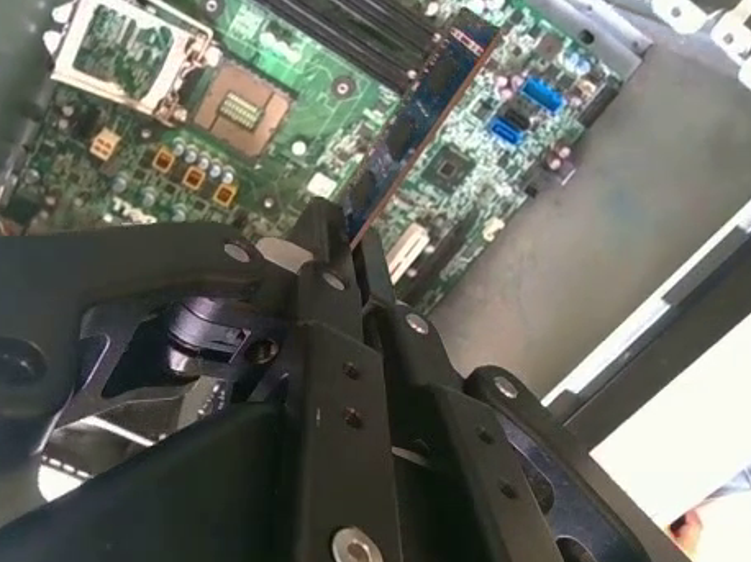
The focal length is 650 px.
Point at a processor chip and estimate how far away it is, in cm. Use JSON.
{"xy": [241, 110], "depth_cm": 33.6}
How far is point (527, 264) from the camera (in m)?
0.335
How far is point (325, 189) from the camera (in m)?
0.358
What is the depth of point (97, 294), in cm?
8.5
